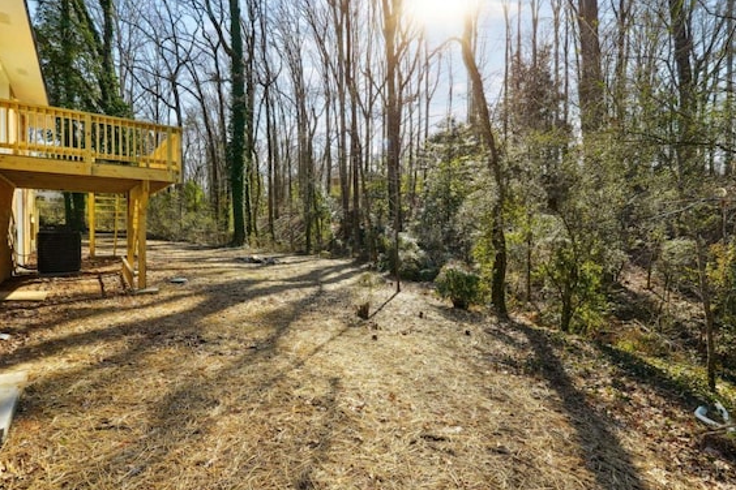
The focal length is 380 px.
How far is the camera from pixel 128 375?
3202mm

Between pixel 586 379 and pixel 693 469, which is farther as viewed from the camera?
pixel 586 379

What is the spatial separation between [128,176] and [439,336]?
536cm

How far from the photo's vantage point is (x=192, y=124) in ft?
86.5

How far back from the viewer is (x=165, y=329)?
454 centimetres

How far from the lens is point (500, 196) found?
601 cm

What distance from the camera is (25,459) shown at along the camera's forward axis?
2.04m

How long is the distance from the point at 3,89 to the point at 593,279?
11.8 meters

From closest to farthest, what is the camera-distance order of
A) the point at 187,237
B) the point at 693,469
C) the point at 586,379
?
the point at 693,469
the point at 586,379
the point at 187,237

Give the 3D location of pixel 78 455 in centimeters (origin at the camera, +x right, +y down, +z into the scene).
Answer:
(-166, 121, 212)

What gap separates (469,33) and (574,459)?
20.6 feet

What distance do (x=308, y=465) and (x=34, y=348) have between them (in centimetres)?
333

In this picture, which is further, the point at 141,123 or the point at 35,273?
the point at 35,273

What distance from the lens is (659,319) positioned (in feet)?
23.0

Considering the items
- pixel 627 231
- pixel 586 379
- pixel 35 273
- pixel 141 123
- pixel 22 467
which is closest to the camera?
pixel 22 467

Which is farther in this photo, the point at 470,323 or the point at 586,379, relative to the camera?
the point at 470,323

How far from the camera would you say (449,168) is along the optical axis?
1321cm

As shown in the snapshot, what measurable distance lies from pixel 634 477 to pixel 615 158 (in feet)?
11.2

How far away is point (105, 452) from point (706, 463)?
396 cm

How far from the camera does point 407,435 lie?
263 cm

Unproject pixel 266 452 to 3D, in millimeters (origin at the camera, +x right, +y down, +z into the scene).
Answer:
(-621, 1270, 2309)

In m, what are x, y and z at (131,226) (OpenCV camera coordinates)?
(-5.16, -0.41, 8.12)

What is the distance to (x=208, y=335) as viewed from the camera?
442 cm
